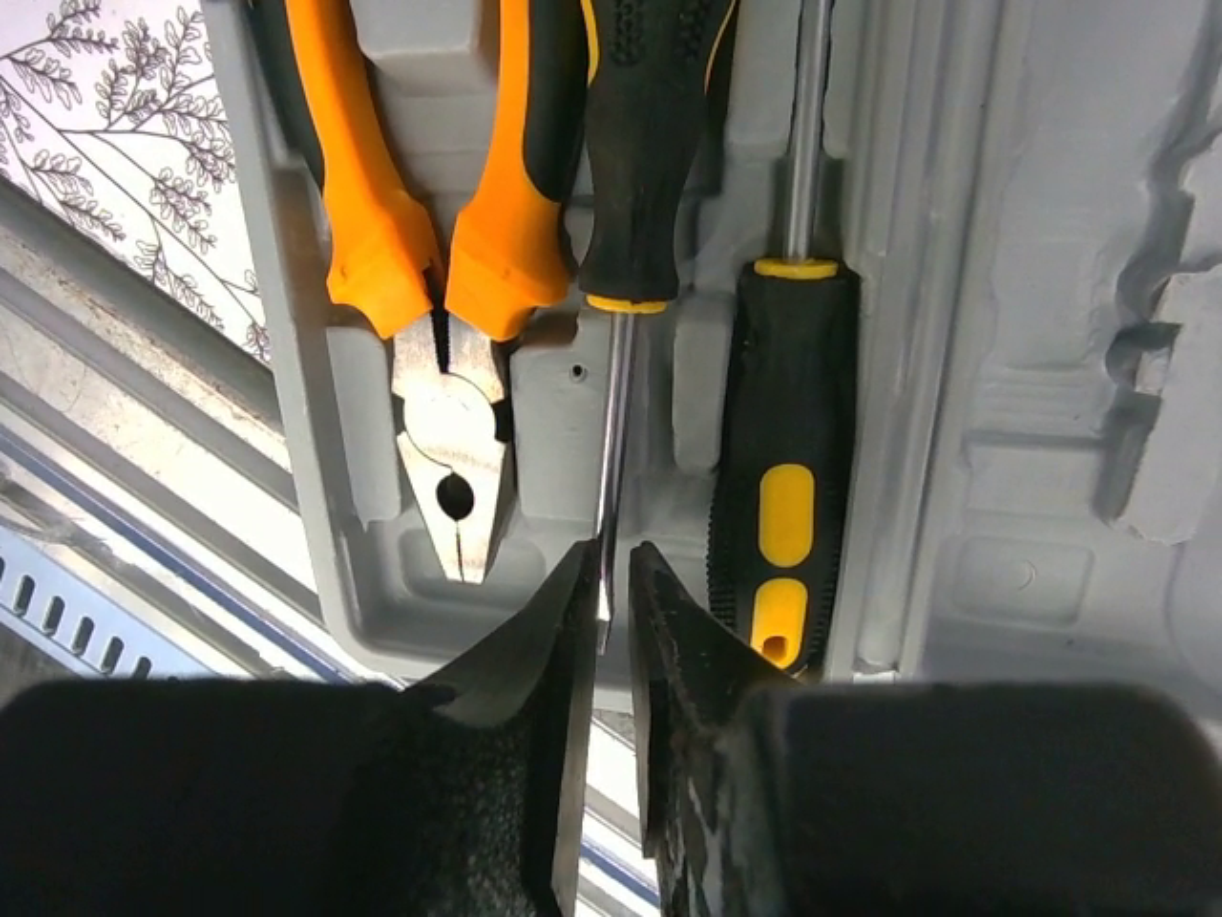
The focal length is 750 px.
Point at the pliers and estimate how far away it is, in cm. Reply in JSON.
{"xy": [447, 319], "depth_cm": 14.5}
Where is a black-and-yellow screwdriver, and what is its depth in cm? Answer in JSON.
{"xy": [791, 383], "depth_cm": 12.8}
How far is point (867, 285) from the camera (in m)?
0.122
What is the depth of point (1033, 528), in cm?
14.7
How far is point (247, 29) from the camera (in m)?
0.127
